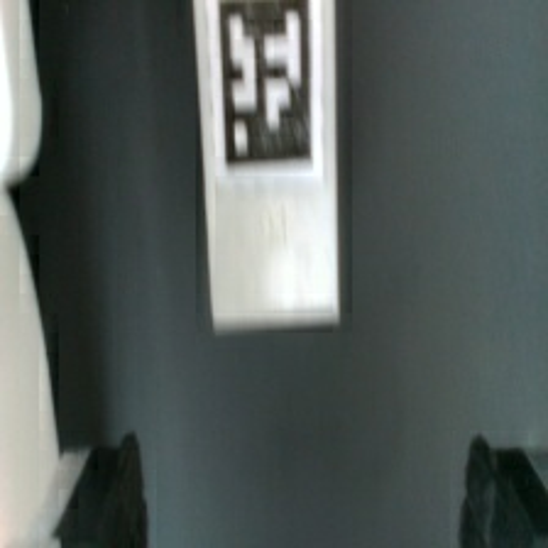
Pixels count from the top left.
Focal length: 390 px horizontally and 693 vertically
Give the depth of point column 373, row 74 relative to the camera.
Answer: 11.4 centimeters
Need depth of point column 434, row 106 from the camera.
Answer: 11.6 centimeters
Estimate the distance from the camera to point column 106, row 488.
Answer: 7.2 centimeters
